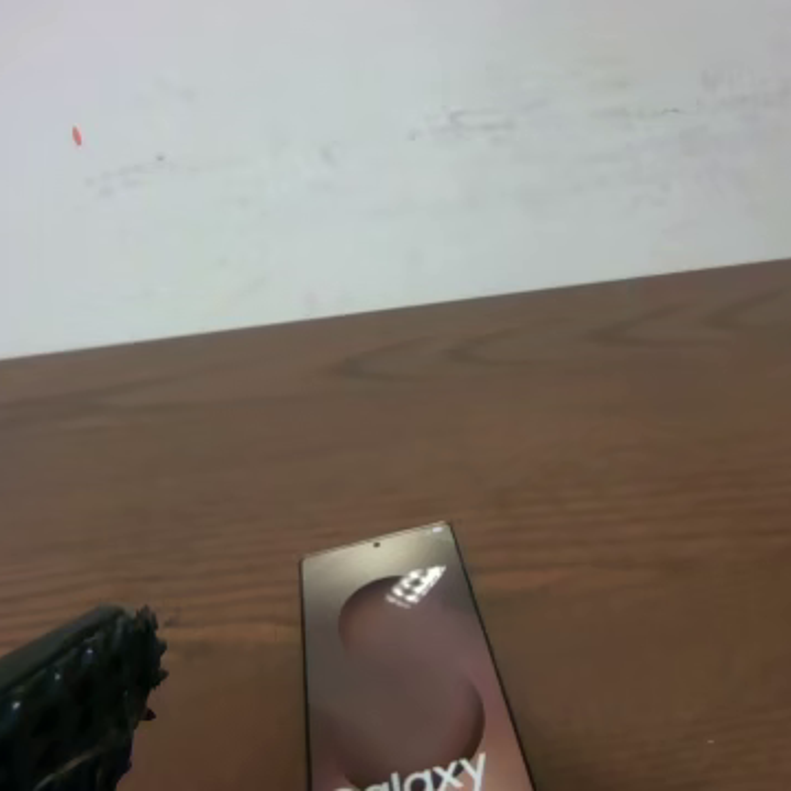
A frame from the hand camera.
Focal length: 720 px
> Which way is the phone located at (409, 723) from the fingertips, left or right, and how far? [centimeters] Count right as positive.
-3.0
> If the end effector travels 20 cm straight along where it's pointed, does it stop short of the phone located at (409, 723)? Return a boolean.
False
> wrist camera: gripper needs up or down to point at the phone located at (409, 723)?
down
